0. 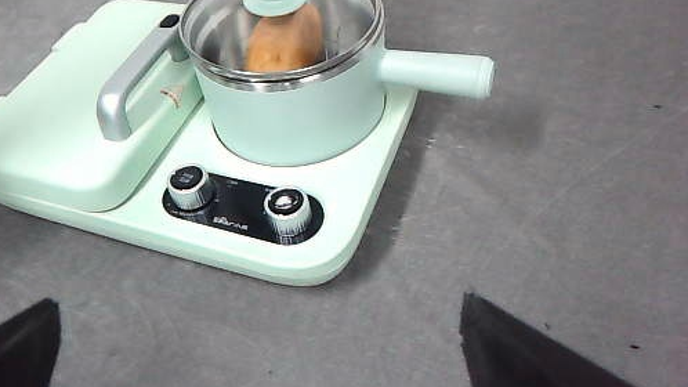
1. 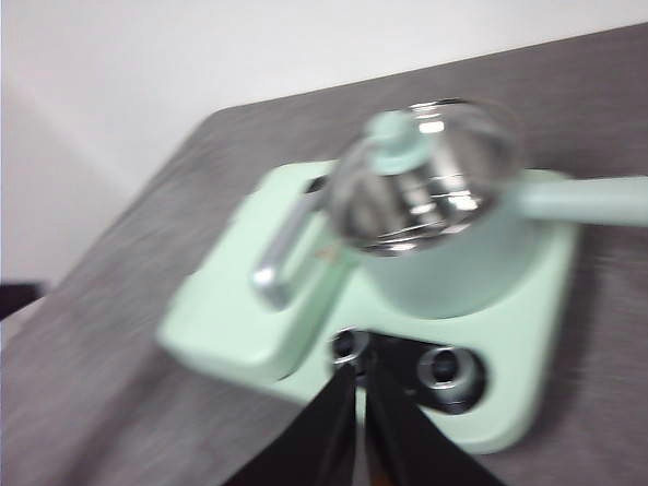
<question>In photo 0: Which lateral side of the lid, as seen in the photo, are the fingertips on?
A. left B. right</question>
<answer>B</answer>
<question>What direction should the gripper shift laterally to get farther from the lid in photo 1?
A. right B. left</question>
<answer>B</answer>
